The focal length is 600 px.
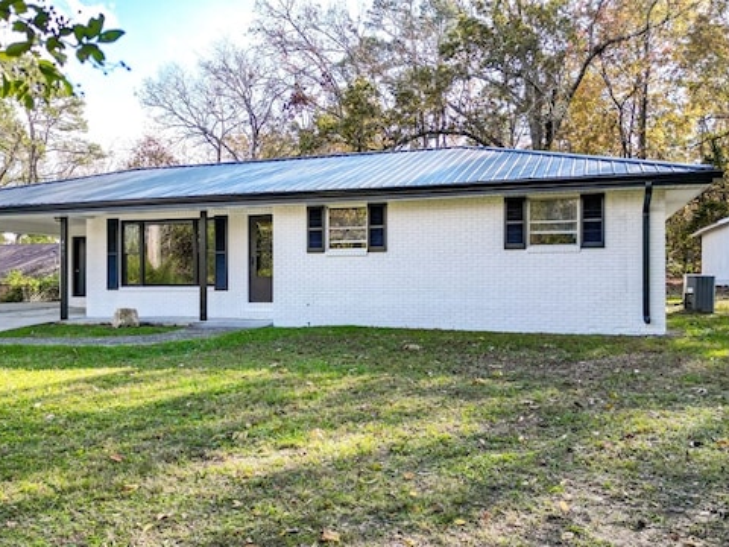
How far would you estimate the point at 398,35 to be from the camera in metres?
25.0

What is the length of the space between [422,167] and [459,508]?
31.8 feet

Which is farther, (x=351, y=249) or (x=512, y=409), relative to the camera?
(x=351, y=249)

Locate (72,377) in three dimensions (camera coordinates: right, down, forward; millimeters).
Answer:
(-3209, 1141, 6510)

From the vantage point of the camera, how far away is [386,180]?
11150 mm

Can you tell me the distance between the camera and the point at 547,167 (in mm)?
10745

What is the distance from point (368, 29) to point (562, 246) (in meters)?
18.0

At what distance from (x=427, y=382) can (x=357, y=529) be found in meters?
3.39

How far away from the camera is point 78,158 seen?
33212 millimetres

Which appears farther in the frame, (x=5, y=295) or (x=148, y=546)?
(x=5, y=295)

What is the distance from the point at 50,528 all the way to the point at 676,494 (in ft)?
10.5

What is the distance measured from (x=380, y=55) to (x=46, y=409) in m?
22.6

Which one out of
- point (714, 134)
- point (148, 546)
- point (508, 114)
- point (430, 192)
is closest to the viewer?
point (148, 546)

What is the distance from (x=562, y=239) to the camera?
34.3ft

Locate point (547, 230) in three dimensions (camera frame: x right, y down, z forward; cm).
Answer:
(317, -75, 1055)

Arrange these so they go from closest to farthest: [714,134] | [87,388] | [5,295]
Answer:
[87,388] → [5,295] → [714,134]

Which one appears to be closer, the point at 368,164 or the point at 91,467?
the point at 91,467

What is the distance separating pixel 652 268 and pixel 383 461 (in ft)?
25.5

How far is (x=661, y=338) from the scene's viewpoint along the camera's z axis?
9466 millimetres

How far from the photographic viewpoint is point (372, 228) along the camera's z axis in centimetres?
1137

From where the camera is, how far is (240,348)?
335 inches

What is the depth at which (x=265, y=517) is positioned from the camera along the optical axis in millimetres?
2947

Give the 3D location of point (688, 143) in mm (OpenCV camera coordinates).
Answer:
(15575, -6246, 29444)
